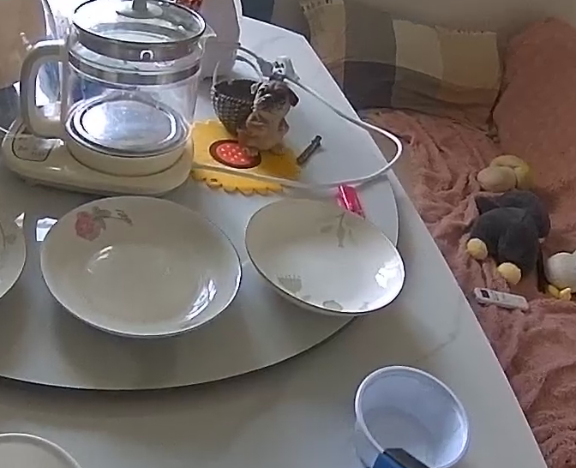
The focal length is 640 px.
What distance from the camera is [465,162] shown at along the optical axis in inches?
73.89

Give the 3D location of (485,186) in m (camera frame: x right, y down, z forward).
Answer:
(0.550, -0.140, 1.755)

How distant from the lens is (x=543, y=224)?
63.50 inches

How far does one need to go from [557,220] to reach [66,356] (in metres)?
1.566

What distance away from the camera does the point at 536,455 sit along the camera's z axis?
25.51 inches

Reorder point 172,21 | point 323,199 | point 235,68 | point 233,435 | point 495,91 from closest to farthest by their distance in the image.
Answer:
point 233,435 → point 172,21 → point 323,199 → point 235,68 → point 495,91

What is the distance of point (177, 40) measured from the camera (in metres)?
0.662

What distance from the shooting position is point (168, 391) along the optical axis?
58.6cm

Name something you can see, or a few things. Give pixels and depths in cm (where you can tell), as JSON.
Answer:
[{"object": "glass kettle", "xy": [129, 89]}, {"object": "figurine", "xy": [261, 110], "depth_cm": 85.1}]

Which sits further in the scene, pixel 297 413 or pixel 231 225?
pixel 231 225

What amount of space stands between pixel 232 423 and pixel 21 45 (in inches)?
20.53

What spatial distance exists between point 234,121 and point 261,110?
59mm

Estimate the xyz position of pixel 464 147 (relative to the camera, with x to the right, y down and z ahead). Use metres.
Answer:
(0.546, -0.273, 1.954)

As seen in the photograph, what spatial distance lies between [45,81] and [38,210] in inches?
5.96

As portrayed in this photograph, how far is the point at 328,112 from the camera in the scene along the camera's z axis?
3.523 ft

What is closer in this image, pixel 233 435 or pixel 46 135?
pixel 233 435

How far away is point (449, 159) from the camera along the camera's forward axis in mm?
1861

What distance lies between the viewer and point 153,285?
2.152ft
